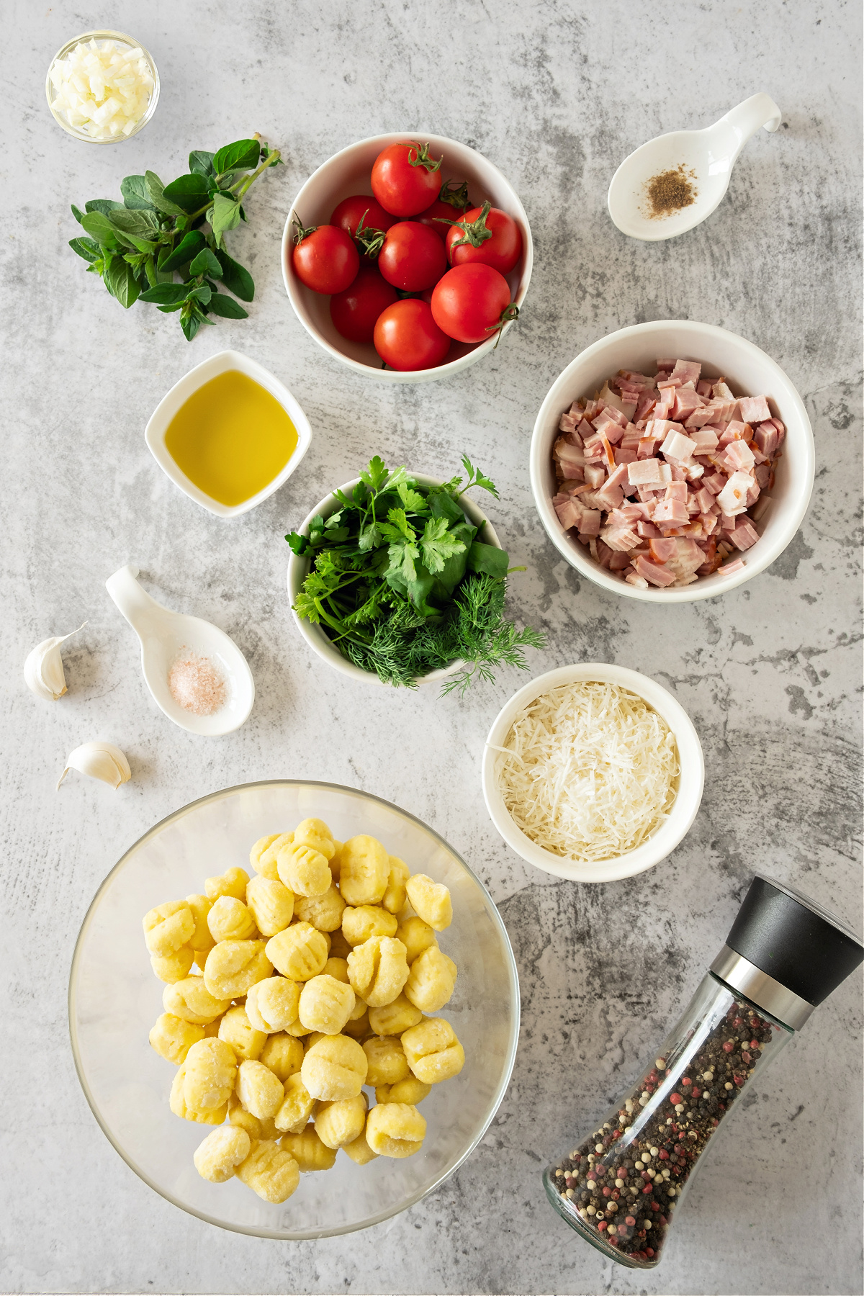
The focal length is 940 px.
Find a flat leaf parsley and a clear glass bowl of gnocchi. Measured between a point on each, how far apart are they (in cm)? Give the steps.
Flat leaf parsley: at (410, 582), depth ≈ 44.5 cm
Clear glass bowl of gnocchi: at (294, 1010), depth ≈ 42.1 cm
Difference in the image plane ≈ 20.1 cm
Depth difference = 44.5 - 42.1 = 2.4 cm
Total distance = sqrt(difference in the image plane^2 + depth difference^2) = sqrt(20.1^2 + 2.4^2) = 20.2 cm
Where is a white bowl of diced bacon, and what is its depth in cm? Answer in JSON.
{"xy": [671, 460], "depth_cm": 48.0}
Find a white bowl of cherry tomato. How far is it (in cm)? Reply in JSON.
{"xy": [407, 255], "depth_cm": 49.6}
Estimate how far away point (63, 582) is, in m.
0.558
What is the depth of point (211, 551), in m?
0.550
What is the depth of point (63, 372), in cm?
55.7
